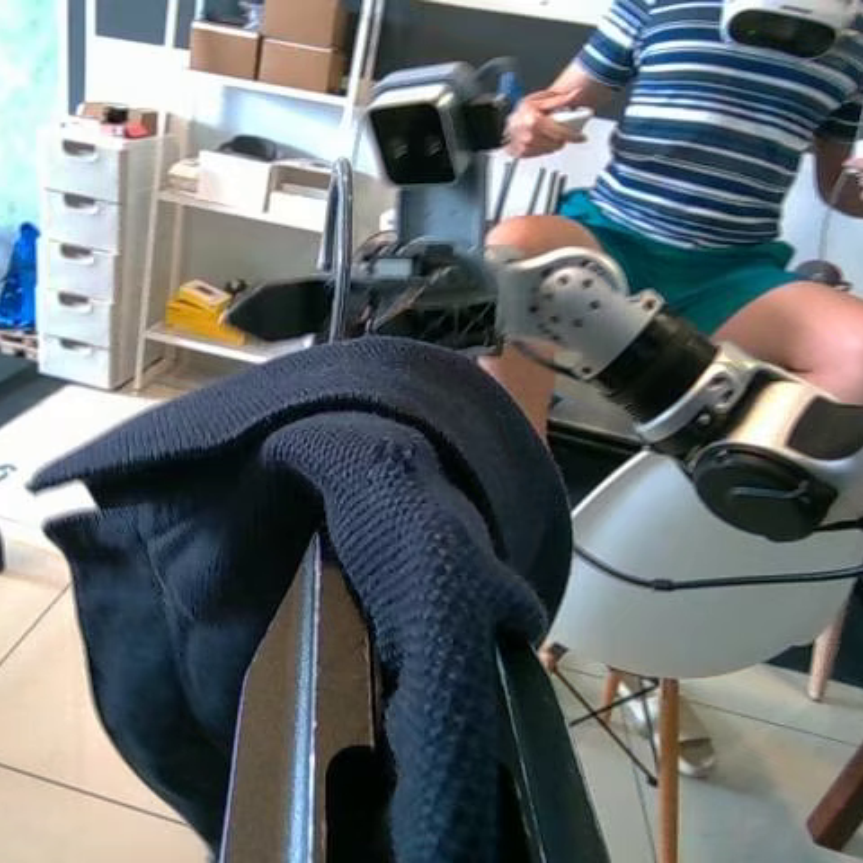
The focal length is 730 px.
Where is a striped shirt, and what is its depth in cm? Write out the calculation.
Pixel: (716, 130)
Opposite edges: (738, 45), (738, 243)
Apparent size = 243 - 45 = 198 px
True size ≈ 26.9 cm
Distance = focal length · true size / apparent size = 730 · 26.9 / 198 = 99.2 cm
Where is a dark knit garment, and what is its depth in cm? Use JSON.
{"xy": [385, 441], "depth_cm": 8.8}
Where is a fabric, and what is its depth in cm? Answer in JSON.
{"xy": [732, 274], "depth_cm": 107.2}
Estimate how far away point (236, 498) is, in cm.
10.8
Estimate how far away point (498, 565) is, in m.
0.07
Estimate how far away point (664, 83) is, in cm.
106.6
